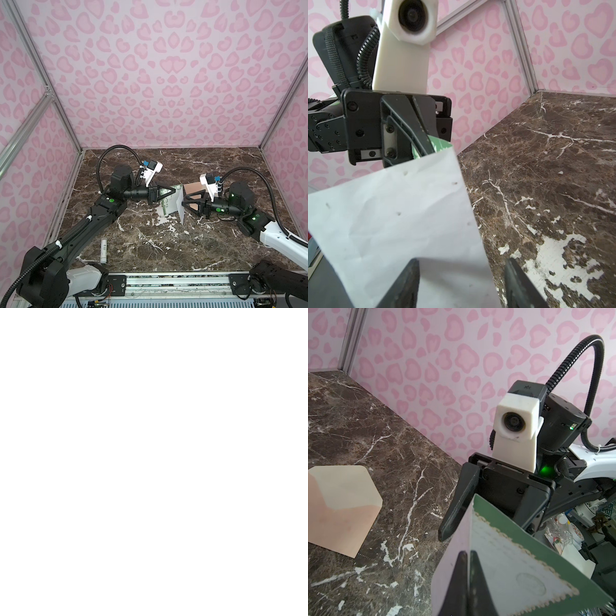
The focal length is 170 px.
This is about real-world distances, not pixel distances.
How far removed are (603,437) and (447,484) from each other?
61.8 cm

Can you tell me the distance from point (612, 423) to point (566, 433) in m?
0.597

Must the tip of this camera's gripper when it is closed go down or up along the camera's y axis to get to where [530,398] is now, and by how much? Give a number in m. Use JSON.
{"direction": "up", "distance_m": 0.099}

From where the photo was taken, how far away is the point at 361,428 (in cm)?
52.8

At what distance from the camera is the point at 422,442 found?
0.671 m

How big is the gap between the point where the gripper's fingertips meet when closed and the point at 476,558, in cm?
1.4

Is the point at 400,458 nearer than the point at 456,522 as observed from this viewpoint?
No

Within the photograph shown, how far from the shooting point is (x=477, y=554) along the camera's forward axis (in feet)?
0.307

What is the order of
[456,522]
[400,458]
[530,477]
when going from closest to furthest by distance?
[456,522] → [530,477] → [400,458]

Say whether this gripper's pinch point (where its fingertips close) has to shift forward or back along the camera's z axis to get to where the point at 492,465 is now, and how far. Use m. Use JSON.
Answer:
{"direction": "forward", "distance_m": 0.101}

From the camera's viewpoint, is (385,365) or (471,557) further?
(385,365)

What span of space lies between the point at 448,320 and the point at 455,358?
0.341 feet

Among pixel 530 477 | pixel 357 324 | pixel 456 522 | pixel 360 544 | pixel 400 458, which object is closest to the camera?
pixel 456 522

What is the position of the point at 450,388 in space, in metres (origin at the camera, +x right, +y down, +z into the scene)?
(-0.046, -0.267, 0.677)

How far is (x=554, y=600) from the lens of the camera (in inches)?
3.43

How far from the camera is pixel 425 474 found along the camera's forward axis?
1.859ft

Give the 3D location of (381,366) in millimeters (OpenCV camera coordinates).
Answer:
(-314, -352, 685)

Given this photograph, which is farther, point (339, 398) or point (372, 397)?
point (372, 397)

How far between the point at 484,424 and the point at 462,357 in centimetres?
24.4

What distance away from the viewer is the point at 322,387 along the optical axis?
541 mm

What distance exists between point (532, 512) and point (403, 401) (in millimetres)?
714

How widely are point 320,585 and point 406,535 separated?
15.7 cm

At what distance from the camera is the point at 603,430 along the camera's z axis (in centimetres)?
63.6

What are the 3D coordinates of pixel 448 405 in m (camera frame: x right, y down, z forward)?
(-0.056, -0.217, 0.705)

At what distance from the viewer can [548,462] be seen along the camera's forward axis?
0.892ft

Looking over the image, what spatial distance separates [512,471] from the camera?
0.187 meters

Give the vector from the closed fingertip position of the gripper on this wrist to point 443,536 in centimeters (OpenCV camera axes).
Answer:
(-1.8, 1.1, 5.9)
